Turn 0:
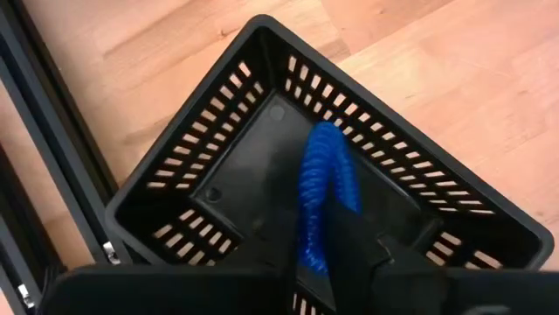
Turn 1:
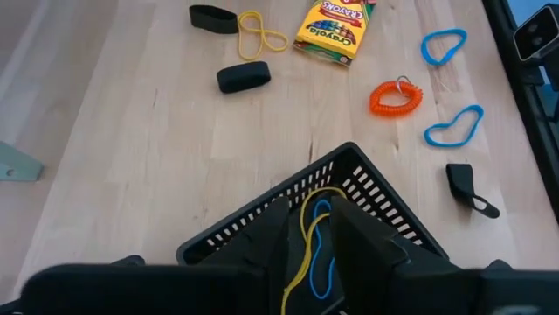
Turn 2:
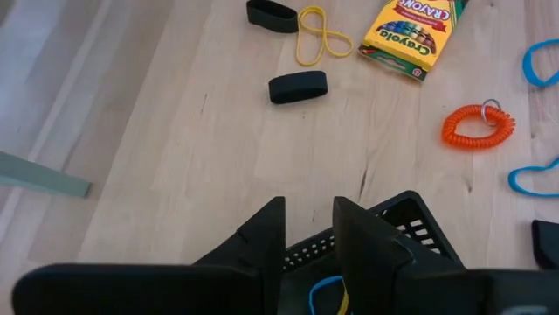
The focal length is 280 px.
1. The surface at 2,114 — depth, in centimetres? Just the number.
30.5
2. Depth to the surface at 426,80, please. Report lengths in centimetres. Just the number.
27.0
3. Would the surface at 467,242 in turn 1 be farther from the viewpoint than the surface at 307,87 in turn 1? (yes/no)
no
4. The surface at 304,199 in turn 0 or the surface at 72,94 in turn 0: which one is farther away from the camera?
surface at 72,94 in turn 0
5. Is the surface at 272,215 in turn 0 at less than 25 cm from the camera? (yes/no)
yes
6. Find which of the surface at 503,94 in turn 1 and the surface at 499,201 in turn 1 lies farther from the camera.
surface at 503,94 in turn 1
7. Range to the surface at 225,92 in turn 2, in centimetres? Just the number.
28.8
